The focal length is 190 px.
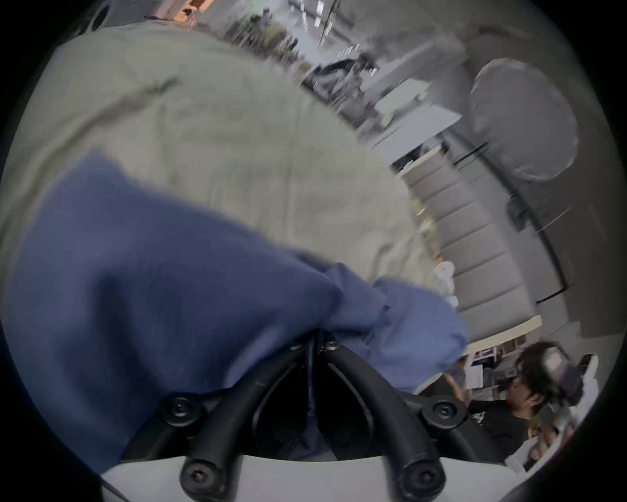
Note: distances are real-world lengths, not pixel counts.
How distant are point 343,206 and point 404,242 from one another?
0.24 m

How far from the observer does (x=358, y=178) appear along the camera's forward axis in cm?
40.8

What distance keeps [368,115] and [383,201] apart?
368.3cm

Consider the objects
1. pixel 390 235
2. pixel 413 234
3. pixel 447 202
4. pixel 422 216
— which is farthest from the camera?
pixel 447 202

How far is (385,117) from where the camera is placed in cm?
289.8

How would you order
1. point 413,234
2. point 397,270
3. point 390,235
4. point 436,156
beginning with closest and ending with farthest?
1. point 397,270
2. point 390,235
3. point 413,234
4. point 436,156

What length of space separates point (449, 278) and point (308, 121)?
70.1 centimetres

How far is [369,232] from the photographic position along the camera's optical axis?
0.29 m

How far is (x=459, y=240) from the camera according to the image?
71.3 centimetres

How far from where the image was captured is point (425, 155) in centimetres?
100.2

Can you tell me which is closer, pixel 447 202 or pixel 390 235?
pixel 390 235

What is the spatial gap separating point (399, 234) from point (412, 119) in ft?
11.24

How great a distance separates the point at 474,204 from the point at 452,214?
137 mm

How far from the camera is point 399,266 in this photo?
0.32 metres

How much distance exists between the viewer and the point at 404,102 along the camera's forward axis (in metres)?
2.63

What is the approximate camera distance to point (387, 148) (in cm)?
268.5

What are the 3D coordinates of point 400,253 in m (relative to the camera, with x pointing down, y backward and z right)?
(0.003, -0.356, 0.179)

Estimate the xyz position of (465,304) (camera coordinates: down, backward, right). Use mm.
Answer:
(227, -612, 658)

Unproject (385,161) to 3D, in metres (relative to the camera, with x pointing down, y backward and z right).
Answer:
(-1.428, -2.572, 1.130)

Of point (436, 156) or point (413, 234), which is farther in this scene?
point (436, 156)

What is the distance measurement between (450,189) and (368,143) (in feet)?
10.00

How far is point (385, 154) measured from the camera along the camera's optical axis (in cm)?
263.9

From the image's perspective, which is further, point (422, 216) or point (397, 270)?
point (422, 216)
